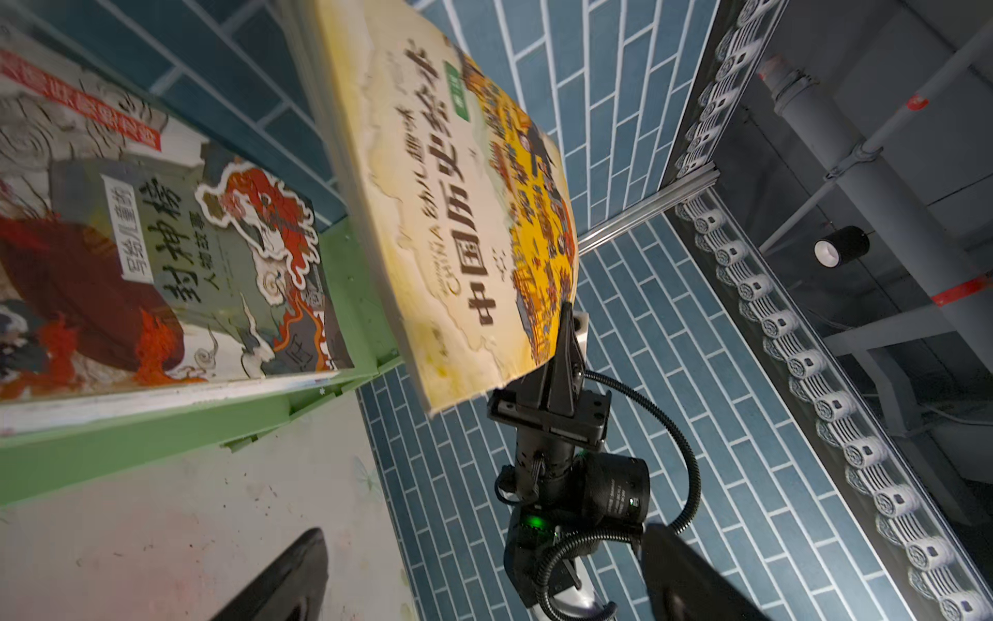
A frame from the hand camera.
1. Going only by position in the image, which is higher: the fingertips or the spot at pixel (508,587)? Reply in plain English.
The fingertips are higher in the image.
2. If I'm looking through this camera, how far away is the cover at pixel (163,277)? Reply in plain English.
Depth: 20.5 centimetres.
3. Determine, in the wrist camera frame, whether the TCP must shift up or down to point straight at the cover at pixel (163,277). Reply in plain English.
Direction: up.
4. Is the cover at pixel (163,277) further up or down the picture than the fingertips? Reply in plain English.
In the picture, the cover at pixel (163,277) appears further up.
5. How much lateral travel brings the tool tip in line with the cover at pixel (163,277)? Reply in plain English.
Something like 19.0 centimetres to the left.
